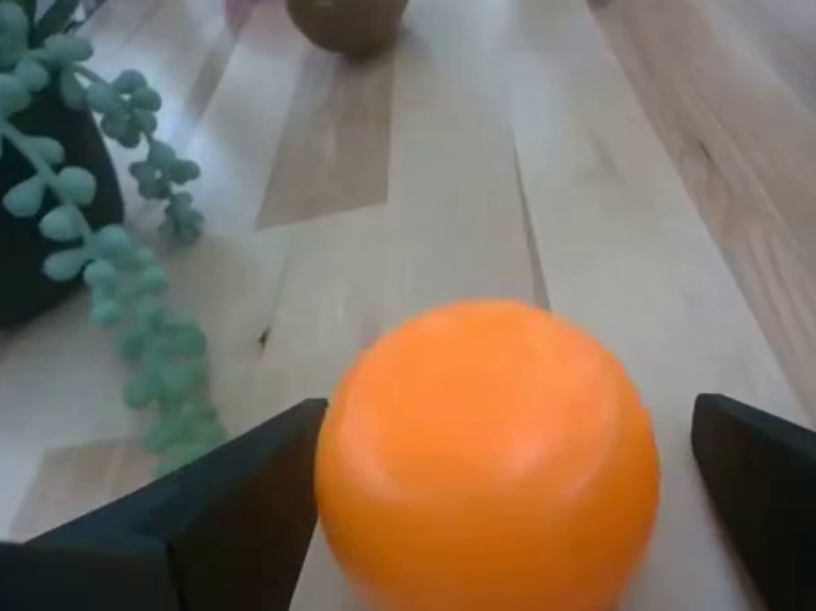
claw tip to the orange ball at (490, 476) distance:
3.4 centimeters
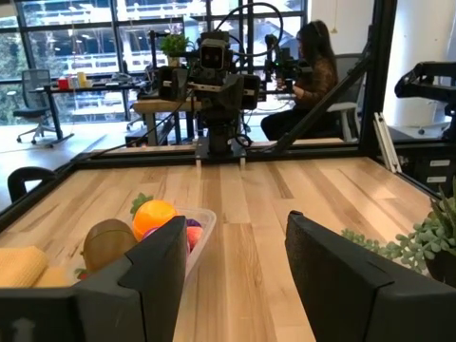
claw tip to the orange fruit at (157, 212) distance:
24.5 centimeters
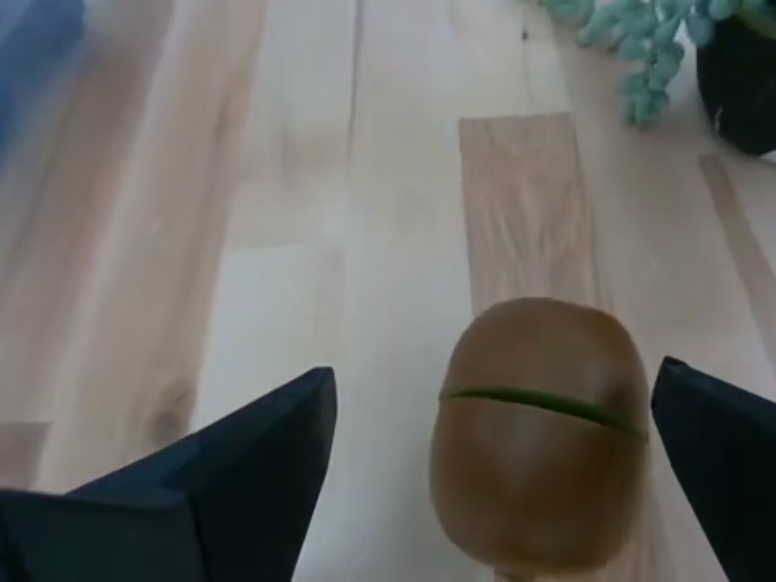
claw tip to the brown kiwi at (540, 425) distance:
1.3 centimeters
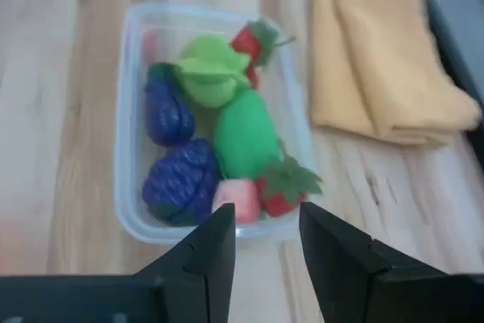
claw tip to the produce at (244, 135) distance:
9.5 centimeters
